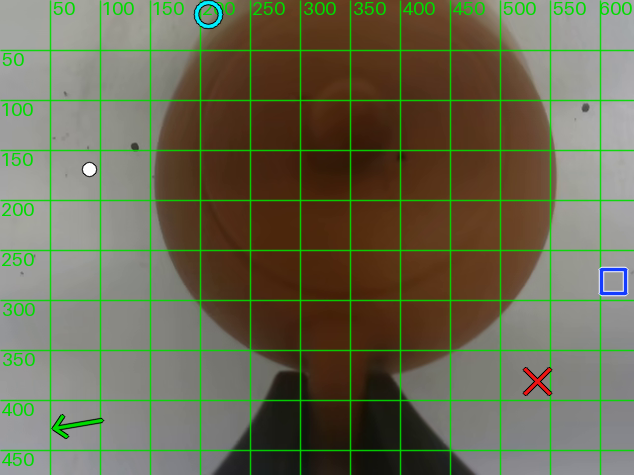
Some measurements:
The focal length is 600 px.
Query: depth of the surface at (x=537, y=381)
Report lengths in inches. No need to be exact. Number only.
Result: 7
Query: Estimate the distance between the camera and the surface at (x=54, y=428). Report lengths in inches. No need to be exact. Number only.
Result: 8
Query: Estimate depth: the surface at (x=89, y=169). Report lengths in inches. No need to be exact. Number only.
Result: 7
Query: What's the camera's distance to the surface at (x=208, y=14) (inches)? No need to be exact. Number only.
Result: 7
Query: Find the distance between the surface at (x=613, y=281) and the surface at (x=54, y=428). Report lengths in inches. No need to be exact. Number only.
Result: 7
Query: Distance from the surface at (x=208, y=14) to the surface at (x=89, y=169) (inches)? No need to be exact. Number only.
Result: 2
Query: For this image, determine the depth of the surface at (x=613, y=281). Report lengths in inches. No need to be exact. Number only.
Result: 7
